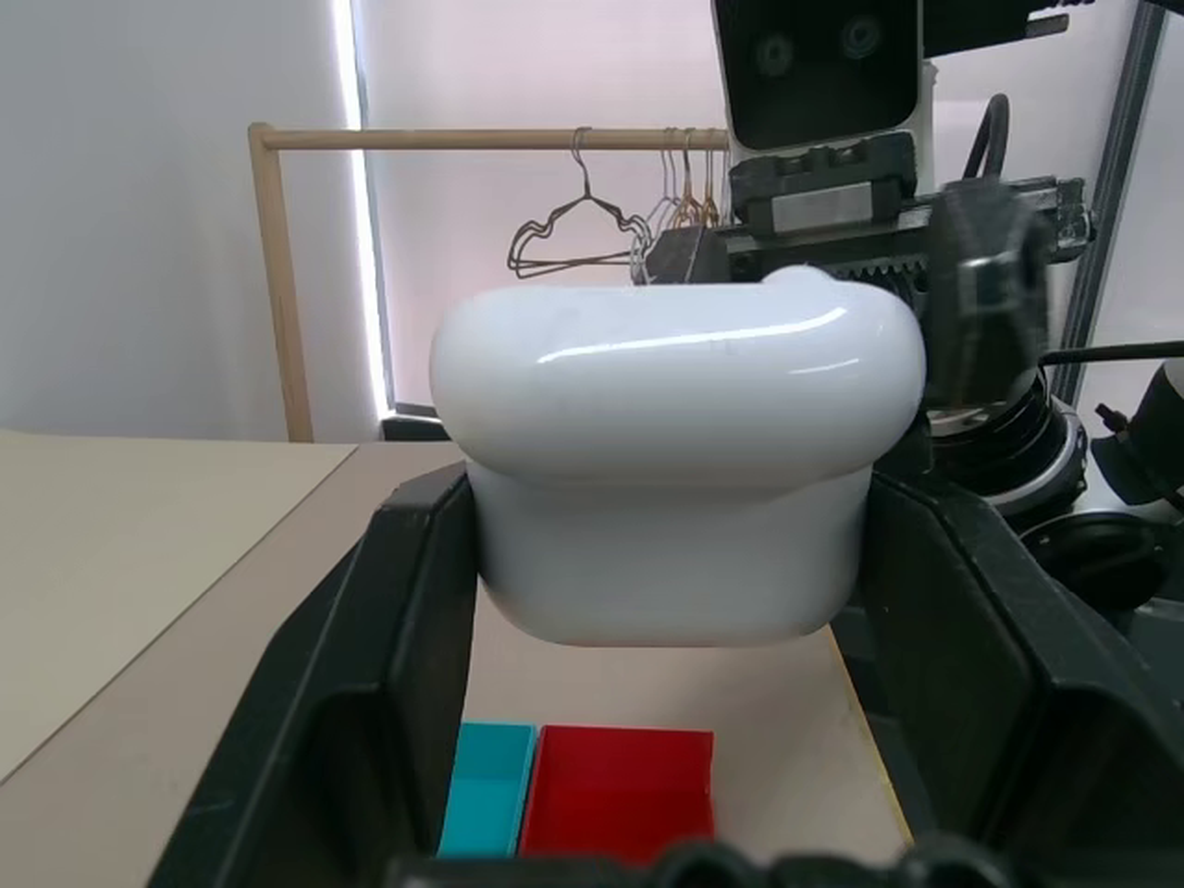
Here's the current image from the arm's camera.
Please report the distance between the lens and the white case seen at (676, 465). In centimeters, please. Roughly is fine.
approximately 8cm
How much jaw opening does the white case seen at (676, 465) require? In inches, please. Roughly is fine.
approximately 2in
